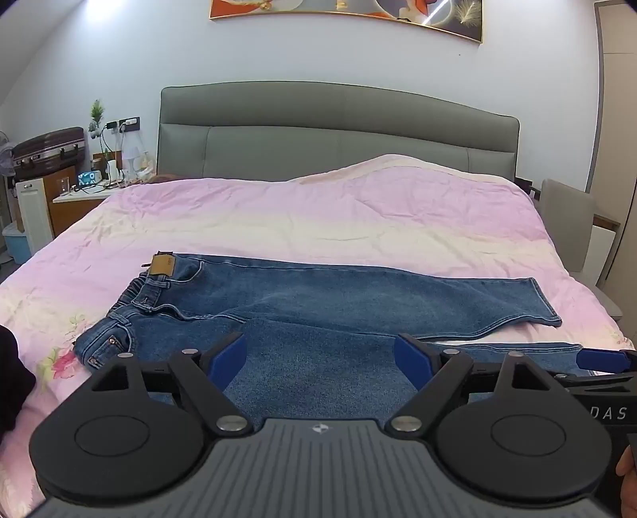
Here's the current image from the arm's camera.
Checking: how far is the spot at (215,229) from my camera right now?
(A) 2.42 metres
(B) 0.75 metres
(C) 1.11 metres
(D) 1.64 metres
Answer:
B
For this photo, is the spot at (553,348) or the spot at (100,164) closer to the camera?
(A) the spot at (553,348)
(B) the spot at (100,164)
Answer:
A
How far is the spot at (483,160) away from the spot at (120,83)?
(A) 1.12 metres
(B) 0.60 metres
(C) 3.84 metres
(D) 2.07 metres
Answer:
D
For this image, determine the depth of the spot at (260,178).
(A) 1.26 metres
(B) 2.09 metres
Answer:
A
